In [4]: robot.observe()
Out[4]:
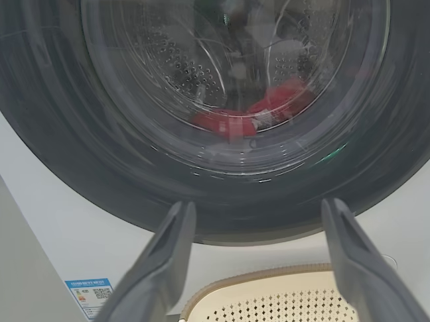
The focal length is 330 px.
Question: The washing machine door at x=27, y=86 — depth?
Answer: about 32.3 centimeters

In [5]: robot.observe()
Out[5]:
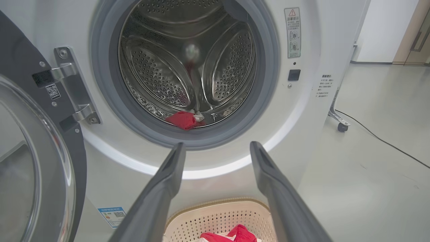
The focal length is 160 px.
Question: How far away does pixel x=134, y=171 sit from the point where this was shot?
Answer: about 36.9 centimeters

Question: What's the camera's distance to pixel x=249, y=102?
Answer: about 33.5 centimeters

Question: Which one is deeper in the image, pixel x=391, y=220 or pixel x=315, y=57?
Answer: pixel x=391, y=220

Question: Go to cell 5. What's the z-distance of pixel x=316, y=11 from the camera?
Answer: about 24.1 centimeters

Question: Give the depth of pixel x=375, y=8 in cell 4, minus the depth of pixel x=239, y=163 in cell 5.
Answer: -8.2 centimeters

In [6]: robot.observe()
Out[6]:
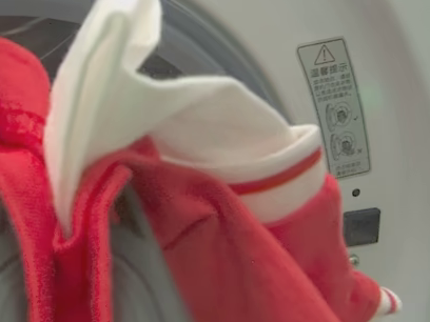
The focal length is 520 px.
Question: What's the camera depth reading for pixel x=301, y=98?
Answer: about 27.7 centimeters

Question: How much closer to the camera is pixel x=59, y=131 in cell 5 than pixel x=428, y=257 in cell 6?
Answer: 9.8 centimeters

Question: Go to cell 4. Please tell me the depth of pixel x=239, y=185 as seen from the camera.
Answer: about 38.5 centimeters

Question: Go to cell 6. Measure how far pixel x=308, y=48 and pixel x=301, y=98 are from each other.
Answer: about 2.5 centimeters

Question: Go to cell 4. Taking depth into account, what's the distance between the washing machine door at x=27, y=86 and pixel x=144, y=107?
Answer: about 11.0 centimeters

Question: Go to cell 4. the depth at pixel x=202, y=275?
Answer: about 45.3 centimeters

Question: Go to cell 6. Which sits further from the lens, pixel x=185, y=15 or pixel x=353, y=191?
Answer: pixel x=353, y=191

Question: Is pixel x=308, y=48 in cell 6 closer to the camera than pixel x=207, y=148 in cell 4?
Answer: yes

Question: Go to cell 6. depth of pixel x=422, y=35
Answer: about 27.5 centimeters

